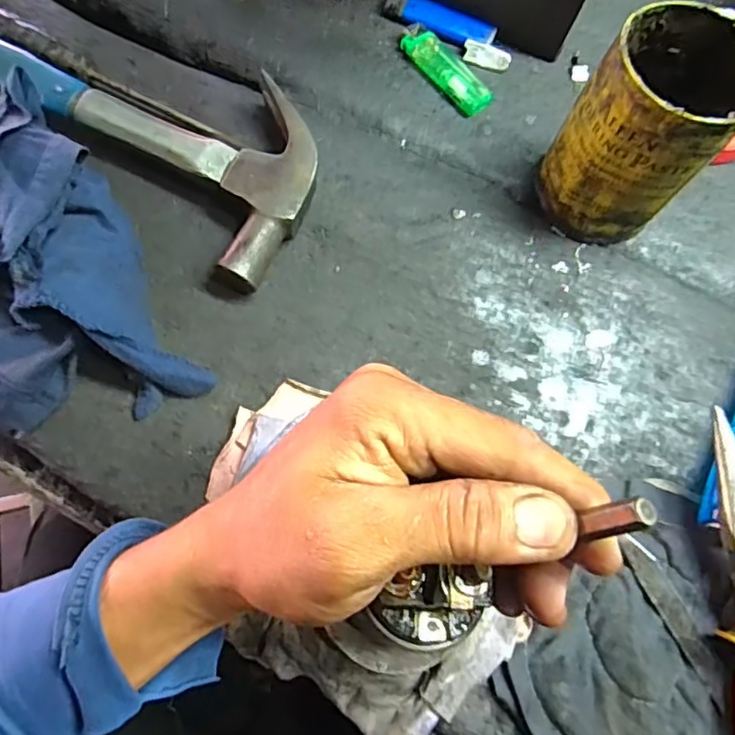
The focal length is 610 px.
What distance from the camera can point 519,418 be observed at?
13.68 inches

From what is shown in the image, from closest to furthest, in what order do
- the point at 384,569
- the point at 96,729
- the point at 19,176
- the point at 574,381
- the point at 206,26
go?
the point at 384,569, the point at 96,729, the point at 19,176, the point at 574,381, the point at 206,26

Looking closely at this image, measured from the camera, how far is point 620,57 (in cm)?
28.5

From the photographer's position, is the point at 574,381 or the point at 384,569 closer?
the point at 384,569

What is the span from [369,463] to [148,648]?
0.119 m

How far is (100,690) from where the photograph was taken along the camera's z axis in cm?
22.9

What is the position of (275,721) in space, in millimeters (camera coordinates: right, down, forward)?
(-87, 316, 568)

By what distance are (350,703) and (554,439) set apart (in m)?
0.168

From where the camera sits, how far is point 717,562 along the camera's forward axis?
1.053 ft

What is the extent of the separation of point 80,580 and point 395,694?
15.0 cm

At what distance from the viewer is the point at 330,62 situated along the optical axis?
407mm

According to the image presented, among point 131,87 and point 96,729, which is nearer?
point 96,729

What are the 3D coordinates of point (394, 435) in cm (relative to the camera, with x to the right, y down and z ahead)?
(0.8, 2.0, 19.1)

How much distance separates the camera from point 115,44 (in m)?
0.405

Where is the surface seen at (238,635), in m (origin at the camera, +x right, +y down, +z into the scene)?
(-0.065, 0.130, 0.305)

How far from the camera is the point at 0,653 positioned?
23.1 cm

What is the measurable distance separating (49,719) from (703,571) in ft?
0.986

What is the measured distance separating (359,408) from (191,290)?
198mm

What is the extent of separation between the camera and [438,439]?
0.625 feet

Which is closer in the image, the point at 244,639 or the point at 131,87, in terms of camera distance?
the point at 244,639

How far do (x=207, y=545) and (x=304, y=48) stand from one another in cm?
34.7

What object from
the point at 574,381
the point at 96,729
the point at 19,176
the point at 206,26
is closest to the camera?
the point at 96,729

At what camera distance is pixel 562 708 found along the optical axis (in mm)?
289
